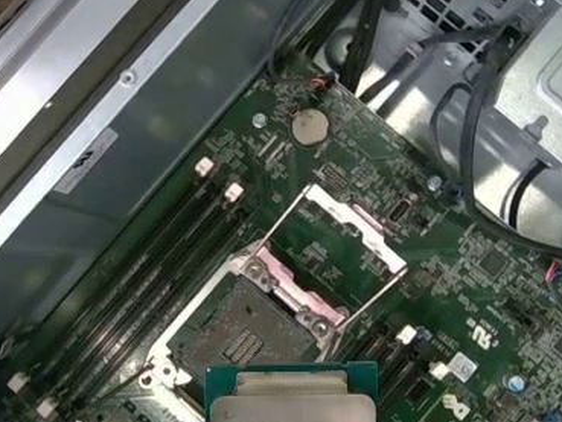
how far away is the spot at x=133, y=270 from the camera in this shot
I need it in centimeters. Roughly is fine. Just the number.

32

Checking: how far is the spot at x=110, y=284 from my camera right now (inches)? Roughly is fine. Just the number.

13

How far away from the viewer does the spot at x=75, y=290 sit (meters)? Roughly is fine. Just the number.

0.32

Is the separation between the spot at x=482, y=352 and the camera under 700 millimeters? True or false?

True.

